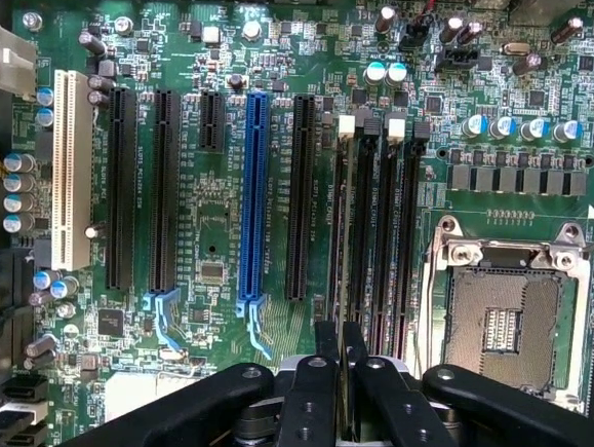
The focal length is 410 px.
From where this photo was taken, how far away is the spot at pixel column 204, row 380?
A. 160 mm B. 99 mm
B
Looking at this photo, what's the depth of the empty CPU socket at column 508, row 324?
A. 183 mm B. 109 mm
A
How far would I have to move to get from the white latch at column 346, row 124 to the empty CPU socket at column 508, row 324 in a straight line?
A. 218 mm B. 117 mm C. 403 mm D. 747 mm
B
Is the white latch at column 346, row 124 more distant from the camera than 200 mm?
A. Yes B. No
B
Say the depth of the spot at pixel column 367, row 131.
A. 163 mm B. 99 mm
A
